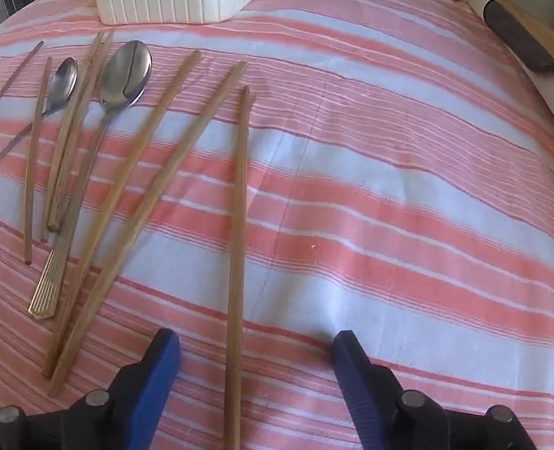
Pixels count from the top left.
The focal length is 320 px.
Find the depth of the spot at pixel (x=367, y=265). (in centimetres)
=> 13.9
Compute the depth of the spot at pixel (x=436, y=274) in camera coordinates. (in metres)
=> 0.140
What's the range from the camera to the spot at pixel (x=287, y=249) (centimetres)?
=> 14.1
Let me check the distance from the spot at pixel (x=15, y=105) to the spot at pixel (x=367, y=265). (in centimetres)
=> 29.3
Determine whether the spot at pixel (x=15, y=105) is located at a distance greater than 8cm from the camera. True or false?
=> True
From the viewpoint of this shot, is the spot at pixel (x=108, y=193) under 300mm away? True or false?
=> True
